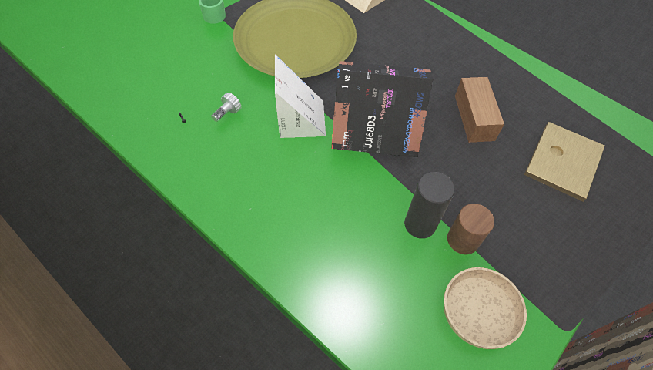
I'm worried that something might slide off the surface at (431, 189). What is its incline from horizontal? about 0°
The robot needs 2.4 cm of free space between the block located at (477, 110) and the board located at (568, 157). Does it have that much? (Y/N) Y
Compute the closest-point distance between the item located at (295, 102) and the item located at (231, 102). about 5.1 cm
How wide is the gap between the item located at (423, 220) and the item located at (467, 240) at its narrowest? about 1.5 cm
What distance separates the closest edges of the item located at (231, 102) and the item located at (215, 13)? about 17.0 cm
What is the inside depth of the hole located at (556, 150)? about 0.5 cm
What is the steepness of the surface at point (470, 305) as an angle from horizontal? about 0°
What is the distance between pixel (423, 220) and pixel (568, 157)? about 24.2 cm
